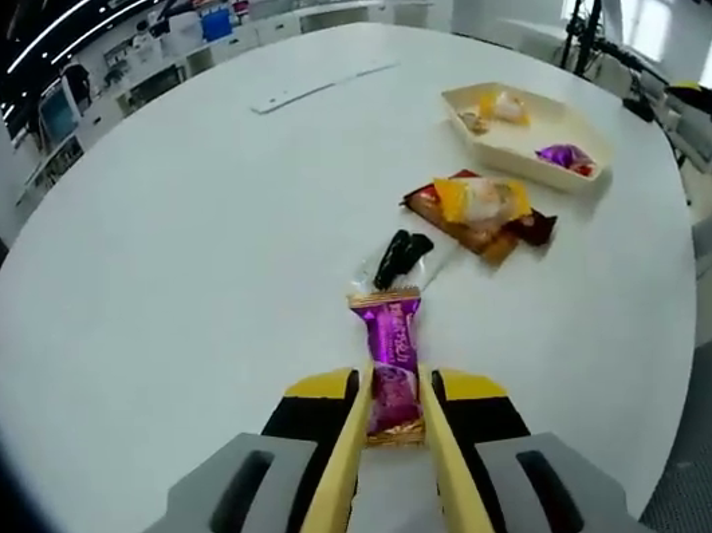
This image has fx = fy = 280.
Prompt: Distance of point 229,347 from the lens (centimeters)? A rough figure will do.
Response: 17 cm.

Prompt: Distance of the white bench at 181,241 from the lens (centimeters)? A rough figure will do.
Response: 23 cm.

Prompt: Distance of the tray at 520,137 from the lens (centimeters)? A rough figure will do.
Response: 26 cm.

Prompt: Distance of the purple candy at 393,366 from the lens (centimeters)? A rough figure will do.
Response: 13 cm.

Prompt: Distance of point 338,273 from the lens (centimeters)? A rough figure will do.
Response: 19 cm.

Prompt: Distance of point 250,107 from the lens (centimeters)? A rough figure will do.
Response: 38 cm.

